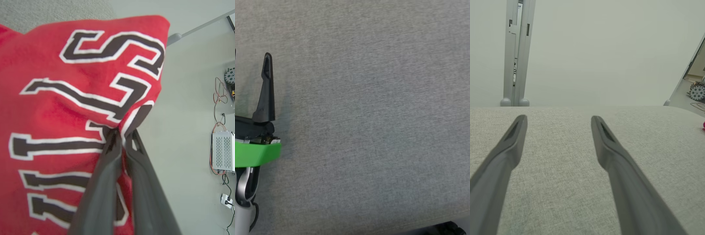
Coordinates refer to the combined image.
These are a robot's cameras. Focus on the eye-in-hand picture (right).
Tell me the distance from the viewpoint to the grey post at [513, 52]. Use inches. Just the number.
19.0

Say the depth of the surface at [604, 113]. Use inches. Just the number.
14.1

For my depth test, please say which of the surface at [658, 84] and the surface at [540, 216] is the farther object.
surface at [658, 84]

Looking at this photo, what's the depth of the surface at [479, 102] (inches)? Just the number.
19.6

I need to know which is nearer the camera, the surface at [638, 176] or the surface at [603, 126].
surface at [638, 176]

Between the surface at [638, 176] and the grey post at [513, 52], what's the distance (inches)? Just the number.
21.4

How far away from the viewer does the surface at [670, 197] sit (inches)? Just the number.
7.5

